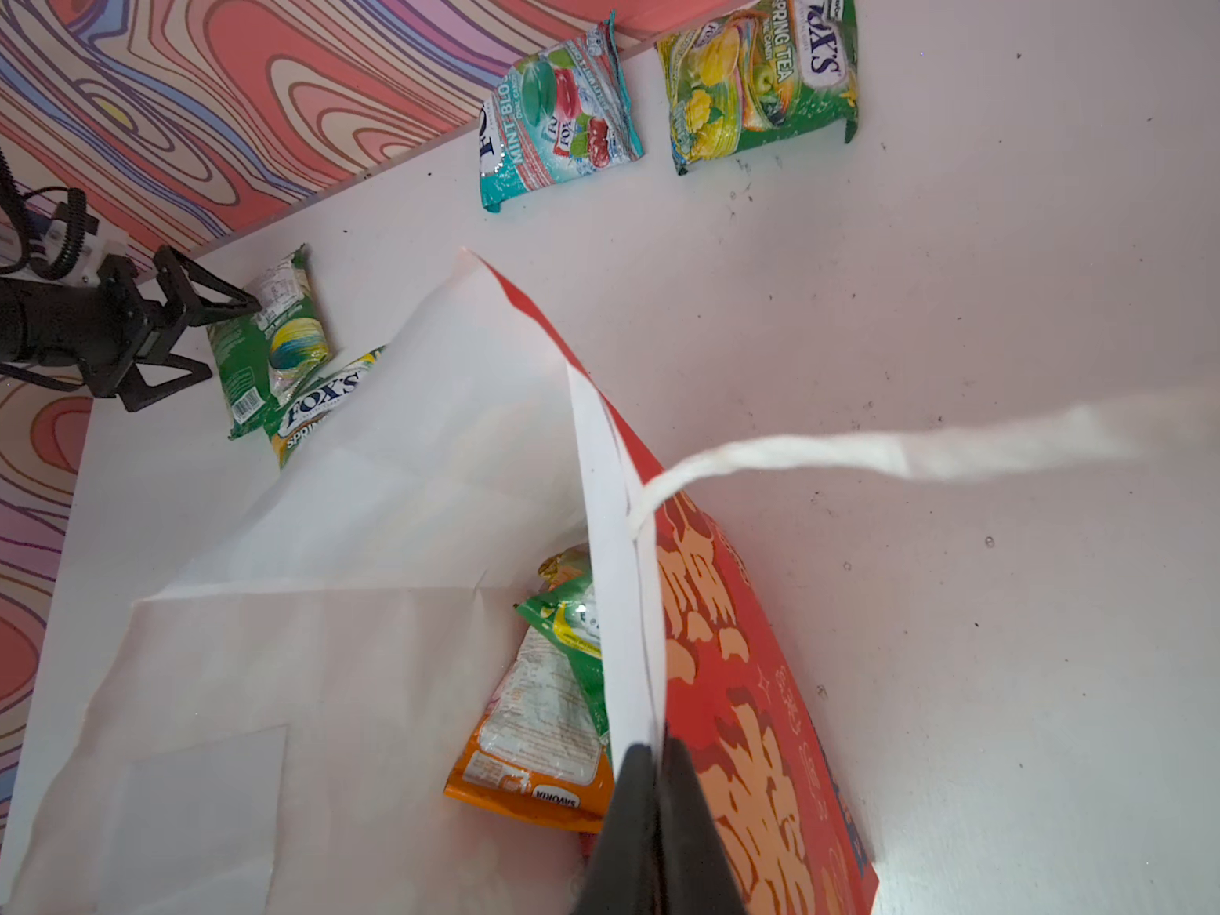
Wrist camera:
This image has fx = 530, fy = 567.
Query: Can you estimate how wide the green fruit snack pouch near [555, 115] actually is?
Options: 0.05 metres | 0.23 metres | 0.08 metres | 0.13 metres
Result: 0.13 metres
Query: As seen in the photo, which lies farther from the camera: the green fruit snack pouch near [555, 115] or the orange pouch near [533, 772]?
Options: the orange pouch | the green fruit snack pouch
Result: the green fruit snack pouch
